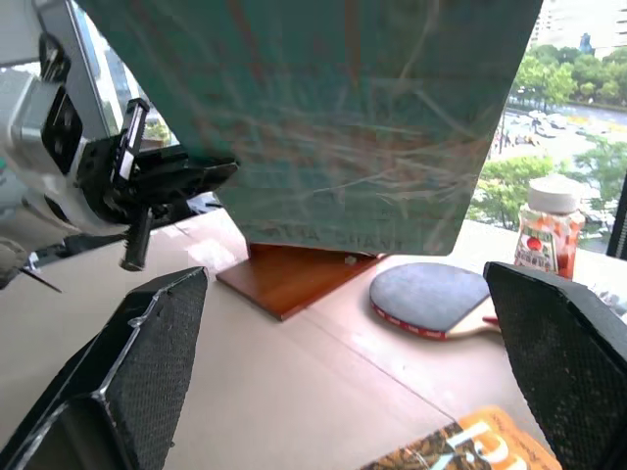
Looking at this photo, what's the depth of pixel (30, 195)? Roughly is fine. Spell it out.
twenty-seven centimetres
I want to know how far pixel (374, 227) is from the camera. Roughly is fine. Spell it out.
thirty-two centimetres
Estimate the camera's range to pixel (248, 271). Roughly is fine. Spell it out.
fifty-three centimetres
Work out how far pixel (25, 198) is from the camera's viewpoint. Roughly is fine. Spell it out.
twenty-seven centimetres
Is pixel (444, 301) further away from the camera than pixel (78, 156)?
yes
How much distance separates the camera from pixel (376, 342)? Roughly is fine. Spell it out.
thirty-nine centimetres
